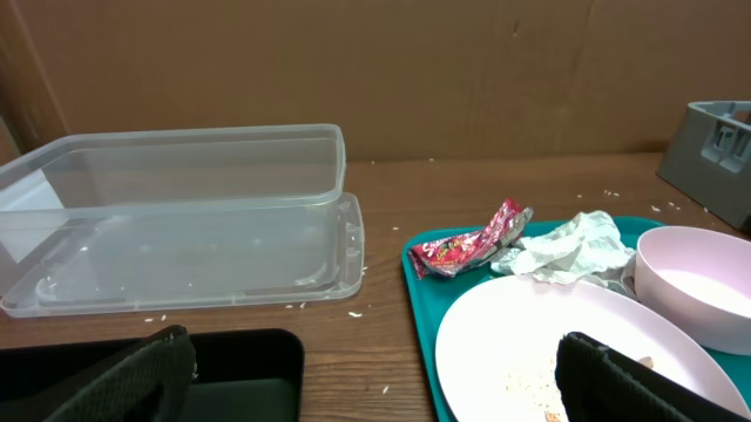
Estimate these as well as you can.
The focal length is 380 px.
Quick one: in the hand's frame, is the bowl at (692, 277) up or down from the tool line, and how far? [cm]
13.5 centimeters down
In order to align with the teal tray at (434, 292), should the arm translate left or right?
right
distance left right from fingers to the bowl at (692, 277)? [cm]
29.3 centimeters to the right
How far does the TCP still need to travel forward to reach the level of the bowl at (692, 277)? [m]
around 0.217 meters
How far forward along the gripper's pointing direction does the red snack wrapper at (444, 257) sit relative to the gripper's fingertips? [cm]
around 23.8 centimeters
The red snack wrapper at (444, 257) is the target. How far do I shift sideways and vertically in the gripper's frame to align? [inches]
2.6 inches to the right and 5.0 inches down
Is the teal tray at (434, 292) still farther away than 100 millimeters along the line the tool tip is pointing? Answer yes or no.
yes
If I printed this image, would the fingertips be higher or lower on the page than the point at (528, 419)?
higher
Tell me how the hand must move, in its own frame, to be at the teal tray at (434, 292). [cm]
5.3 centimeters to the right, 14.6 centimeters down and 20.9 centimeters forward
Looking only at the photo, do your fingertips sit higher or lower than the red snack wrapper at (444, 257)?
lower
